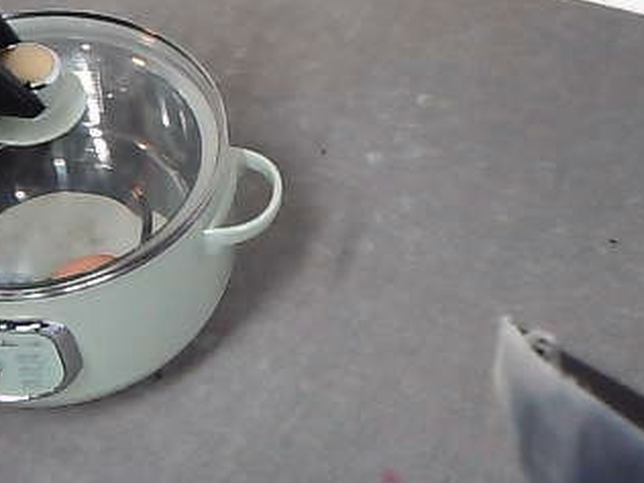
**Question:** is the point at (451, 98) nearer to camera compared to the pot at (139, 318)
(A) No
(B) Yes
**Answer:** (A) No

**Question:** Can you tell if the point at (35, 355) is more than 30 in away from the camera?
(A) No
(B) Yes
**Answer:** (A) No

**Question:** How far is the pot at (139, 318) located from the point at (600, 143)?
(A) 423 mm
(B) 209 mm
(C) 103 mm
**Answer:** (A) 423 mm

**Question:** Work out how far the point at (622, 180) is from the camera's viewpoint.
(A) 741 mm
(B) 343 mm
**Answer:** (A) 741 mm

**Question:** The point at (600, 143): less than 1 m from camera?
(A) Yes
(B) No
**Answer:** (A) Yes

